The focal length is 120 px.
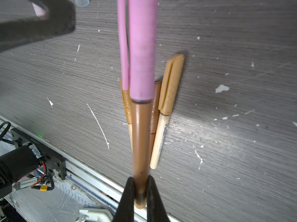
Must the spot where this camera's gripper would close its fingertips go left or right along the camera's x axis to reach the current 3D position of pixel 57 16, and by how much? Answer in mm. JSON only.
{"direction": "left", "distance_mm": 47}

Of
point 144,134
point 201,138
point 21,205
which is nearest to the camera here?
point 144,134

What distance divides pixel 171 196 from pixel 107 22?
236mm

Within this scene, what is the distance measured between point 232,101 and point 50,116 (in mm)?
307

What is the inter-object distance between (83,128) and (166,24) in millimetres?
196

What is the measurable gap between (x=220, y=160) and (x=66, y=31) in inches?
7.04

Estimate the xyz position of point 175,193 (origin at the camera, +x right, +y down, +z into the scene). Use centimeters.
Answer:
(3.9, 11.4, 18.3)

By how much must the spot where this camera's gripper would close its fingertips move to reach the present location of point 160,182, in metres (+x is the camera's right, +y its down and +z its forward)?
(0.025, 0.049, 0.094)

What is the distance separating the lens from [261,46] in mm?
106

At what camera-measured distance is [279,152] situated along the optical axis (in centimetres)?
12.3

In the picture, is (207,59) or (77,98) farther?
(77,98)

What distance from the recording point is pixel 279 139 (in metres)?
0.12

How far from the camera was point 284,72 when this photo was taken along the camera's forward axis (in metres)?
0.11

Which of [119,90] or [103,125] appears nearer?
[119,90]

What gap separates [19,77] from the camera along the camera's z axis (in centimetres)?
24.4

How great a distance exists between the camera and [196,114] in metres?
0.14

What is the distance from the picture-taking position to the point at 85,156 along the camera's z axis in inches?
9.42

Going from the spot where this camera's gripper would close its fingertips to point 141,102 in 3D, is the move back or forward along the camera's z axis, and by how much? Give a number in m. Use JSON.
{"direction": "back", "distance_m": 0.031}

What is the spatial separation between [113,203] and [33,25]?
0.28m

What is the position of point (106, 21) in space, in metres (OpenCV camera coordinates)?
(-0.050, -0.099, 0.144)

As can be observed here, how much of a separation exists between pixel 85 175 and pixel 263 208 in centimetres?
28.4

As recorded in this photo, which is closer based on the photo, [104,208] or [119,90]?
[119,90]

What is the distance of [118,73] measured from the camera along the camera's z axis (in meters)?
0.16

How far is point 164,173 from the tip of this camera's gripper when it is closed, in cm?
9.6

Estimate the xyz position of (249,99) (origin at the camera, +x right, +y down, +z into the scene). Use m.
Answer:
(0.091, -0.009, 0.119)

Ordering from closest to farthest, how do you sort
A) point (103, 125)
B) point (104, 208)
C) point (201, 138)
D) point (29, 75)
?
1. point (201, 138)
2. point (103, 125)
3. point (29, 75)
4. point (104, 208)

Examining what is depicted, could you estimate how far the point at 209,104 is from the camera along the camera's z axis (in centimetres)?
13.2
